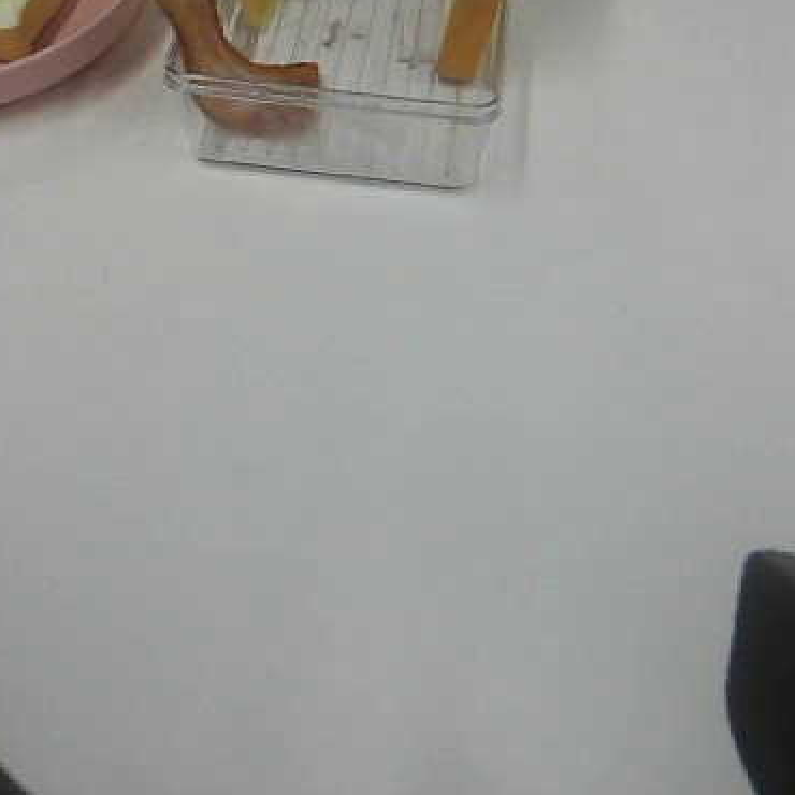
Q1. Would telling the robot to swing its gripper leftward in the camera frame send it away from it or toward it, with respect to the white bread slice at pixel [1, 31]?
A1. toward it

Q2. To centre the white bread slice at pixel [1, 31] in the shot, which way should the camera pan, right or left?
A2. left

